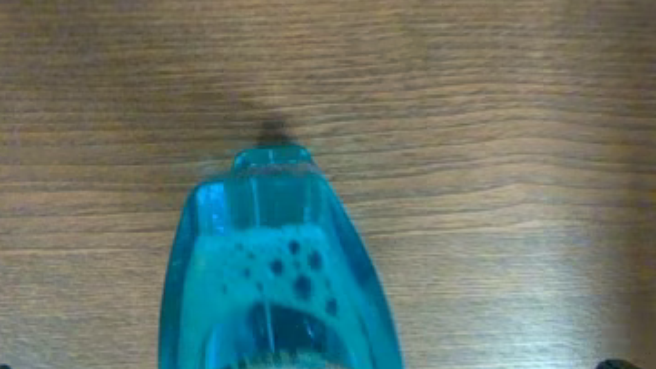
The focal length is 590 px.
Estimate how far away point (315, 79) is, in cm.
21.9
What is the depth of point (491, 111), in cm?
22.2
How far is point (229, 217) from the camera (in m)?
0.09
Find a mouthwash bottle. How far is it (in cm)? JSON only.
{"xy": [280, 364], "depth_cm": 7.3}
